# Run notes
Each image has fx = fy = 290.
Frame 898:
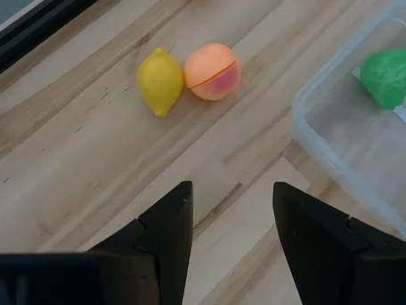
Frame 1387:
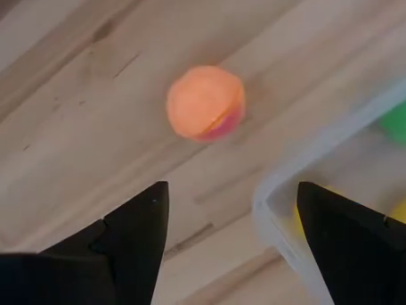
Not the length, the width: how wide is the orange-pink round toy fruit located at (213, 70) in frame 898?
Close to 52 mm.
